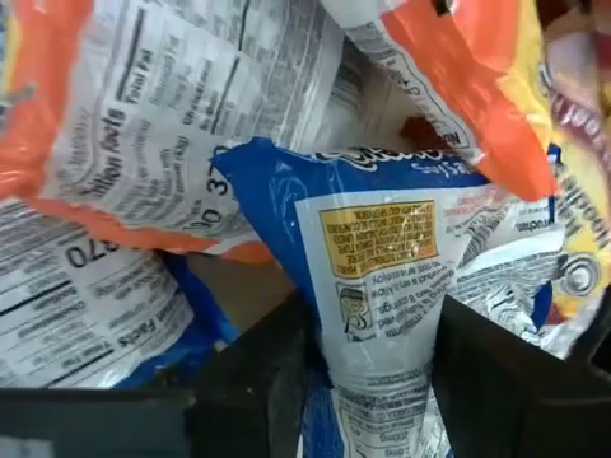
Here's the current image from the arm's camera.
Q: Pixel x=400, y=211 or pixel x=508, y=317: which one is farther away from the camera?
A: pixel x=508, y=317
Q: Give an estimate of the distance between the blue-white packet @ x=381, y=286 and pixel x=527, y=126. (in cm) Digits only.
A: 4.6
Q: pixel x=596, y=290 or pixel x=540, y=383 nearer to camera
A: pixel x=540, y=383
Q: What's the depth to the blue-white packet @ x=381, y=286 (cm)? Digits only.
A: 7.8
